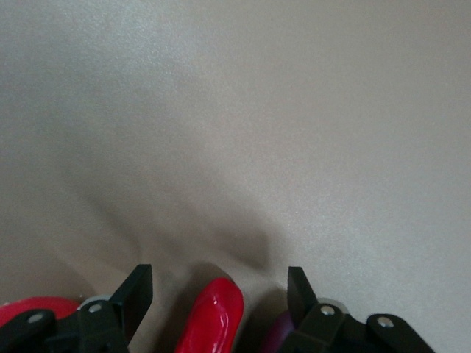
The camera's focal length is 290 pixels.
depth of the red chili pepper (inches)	5
